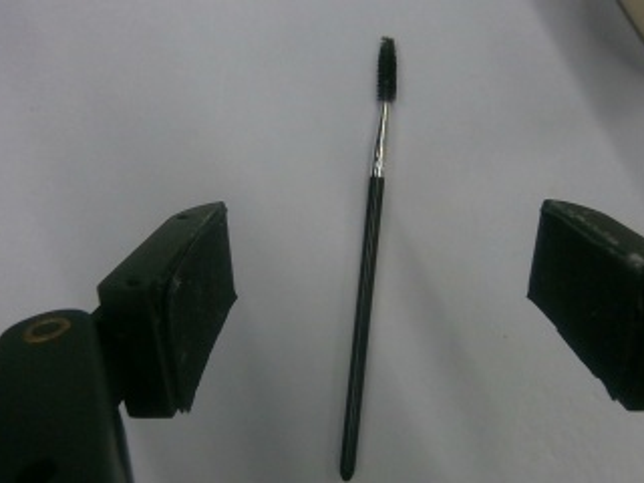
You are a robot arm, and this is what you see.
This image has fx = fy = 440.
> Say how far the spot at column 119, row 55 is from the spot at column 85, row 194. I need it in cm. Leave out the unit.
5.9
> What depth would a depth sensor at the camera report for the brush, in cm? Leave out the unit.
16.7
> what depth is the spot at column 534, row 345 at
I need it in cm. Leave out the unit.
16.1
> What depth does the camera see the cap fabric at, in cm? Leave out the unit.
Not in the image.
